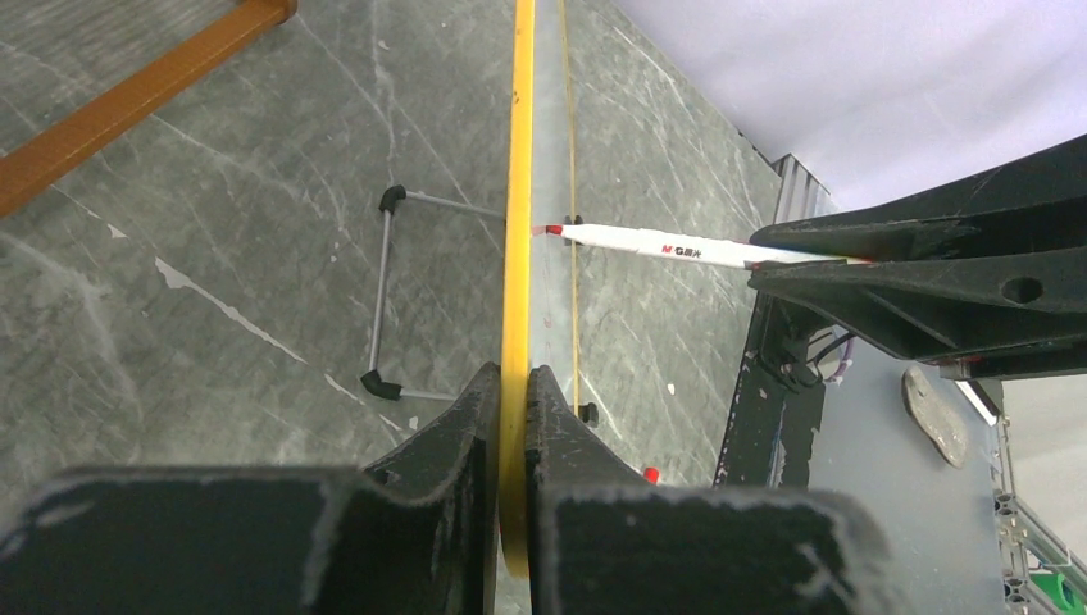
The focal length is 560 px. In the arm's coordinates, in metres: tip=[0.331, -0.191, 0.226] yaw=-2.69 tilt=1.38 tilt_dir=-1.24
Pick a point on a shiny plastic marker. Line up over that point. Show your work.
Shiny plastic marker: at (722, 253)
Where the gripper would land: (332, 483)
Offset right in the image ≈ 0.079 m
Offset up in the image ≈ 0.060 m
Image right, in the arm's axes = (cos(yaw), sin(yaw)) = (cos(-2.69), sin(-2.69)) = (-0.900, -0.436)
Image up, in the arm's axes = (-sin(yaw), cos(yaw)) = (0.436, -0.900)
Move = offset right * image right + offset up * image up = 0.079 * (-0.900, -0.436) + 0.060 * (0.436, -0.900) = (-0.045, -0.088) m
Goal = tip + move = (0.331, -0.191) + (-0.045, -0.088) = (0.286, -0.279) m
Length of the move = sqrt((-0.045)^2 + (-0.088)^2) = 0.099 m
Already lined up (within 0.02 m)? 0.099 >= 0.02, so no
